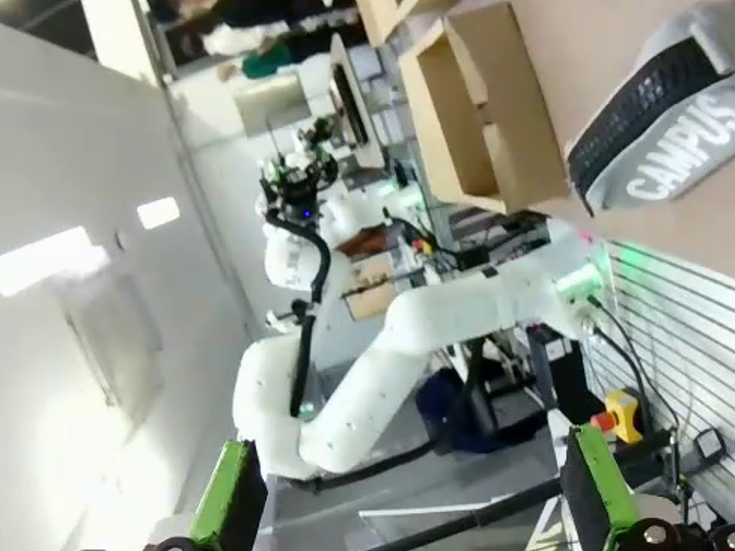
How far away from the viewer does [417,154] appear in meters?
2.499

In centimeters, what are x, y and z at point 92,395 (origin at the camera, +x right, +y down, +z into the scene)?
(-137.9, 58.1, 245.9)

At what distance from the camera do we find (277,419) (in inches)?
38.98

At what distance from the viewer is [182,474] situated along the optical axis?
120.14 inches

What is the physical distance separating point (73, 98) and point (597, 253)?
3508mm

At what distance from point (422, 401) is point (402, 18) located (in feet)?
10.470

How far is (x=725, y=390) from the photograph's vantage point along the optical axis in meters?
0.617

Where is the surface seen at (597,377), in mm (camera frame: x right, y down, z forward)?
(489, 212, 1082)

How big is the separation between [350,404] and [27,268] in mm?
2101

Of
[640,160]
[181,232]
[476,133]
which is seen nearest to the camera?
[640,160]

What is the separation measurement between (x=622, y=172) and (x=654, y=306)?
0.477m

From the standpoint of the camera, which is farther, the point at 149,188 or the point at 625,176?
the point at 149,188

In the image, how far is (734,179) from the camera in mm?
327

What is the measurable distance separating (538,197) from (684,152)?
286 millimetres

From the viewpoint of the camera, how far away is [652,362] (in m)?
0.811

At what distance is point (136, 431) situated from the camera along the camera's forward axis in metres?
2.753

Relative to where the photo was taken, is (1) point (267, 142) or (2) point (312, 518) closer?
(2) point (312, 518)

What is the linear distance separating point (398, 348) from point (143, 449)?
2.380 metres

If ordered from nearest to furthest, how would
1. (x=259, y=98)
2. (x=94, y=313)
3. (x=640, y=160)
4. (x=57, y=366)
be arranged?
(x=640, y=160) → (x=57, y=366) → (x=94, y=313) → (x=259, y=98)

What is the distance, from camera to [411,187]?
258.8 centimetres

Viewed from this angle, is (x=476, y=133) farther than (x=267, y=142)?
No

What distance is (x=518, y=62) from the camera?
0.584 metres

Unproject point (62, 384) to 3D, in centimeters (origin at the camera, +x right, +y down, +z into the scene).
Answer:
(-142.9, 49.0, 225.3)
